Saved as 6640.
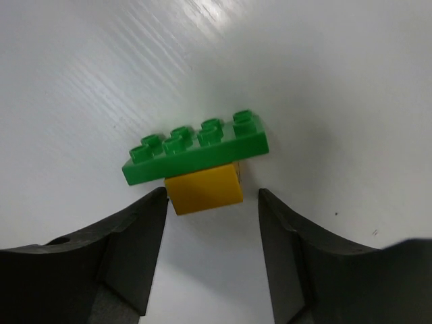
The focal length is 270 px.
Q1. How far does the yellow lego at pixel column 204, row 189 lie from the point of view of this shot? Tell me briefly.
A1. Around 0.12 meters.

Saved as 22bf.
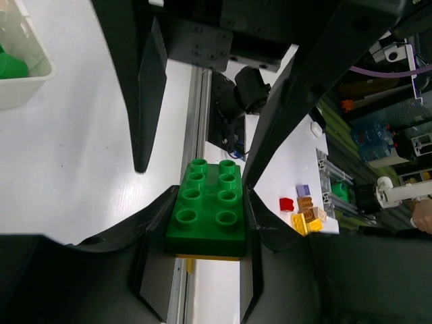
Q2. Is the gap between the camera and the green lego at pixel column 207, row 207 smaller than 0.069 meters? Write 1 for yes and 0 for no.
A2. 0

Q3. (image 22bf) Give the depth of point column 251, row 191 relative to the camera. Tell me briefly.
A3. Close to 0.13 meters.

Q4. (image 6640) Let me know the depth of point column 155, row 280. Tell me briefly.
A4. It's about 0.18 meters away.

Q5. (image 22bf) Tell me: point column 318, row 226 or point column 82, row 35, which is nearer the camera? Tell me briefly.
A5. I'd say point column 82, row 35.

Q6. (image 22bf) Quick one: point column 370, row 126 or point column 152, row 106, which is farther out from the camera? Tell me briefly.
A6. The more distant is point column 370, row 126.

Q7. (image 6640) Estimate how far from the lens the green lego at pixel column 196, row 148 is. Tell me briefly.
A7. Around 0.11 meters.

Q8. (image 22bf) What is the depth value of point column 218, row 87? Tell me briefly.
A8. It's 0.61 meters away.

